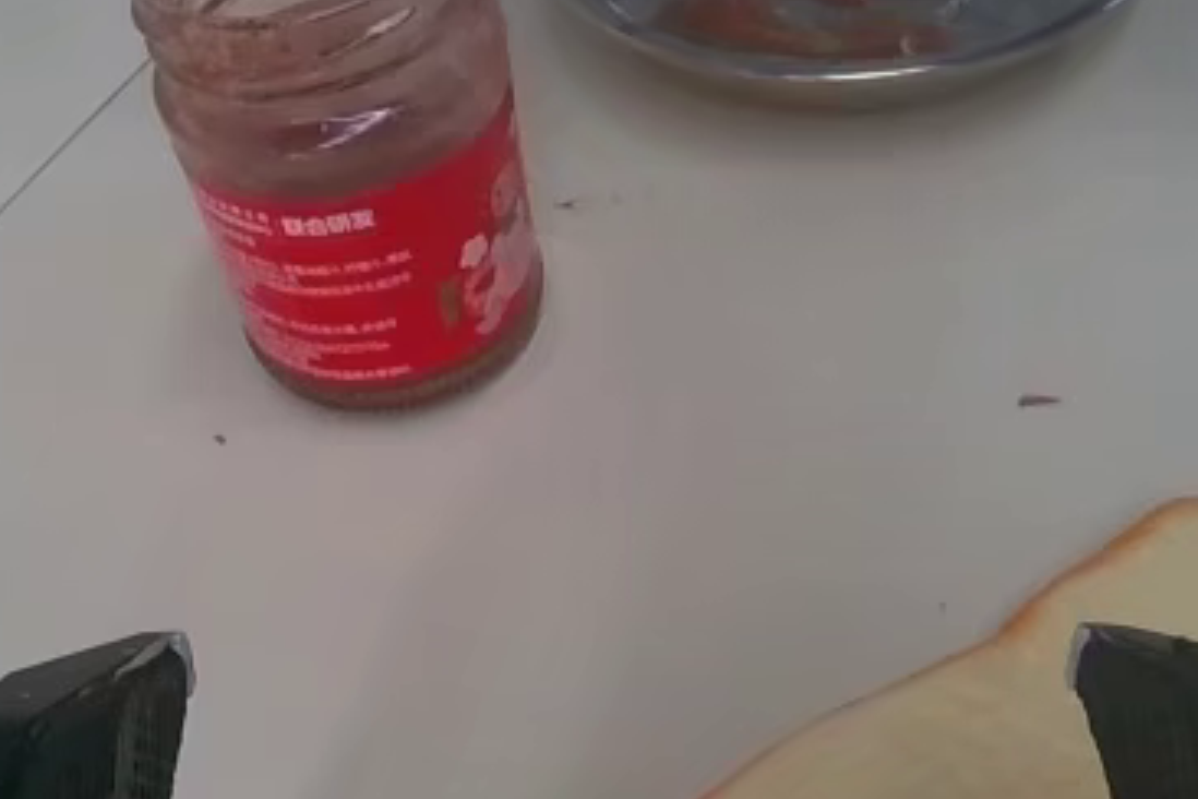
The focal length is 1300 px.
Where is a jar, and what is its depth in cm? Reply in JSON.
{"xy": [335, 73], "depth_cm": 19.0}
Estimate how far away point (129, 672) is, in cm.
9.1
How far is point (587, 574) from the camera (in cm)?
22.0
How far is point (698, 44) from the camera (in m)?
0.28
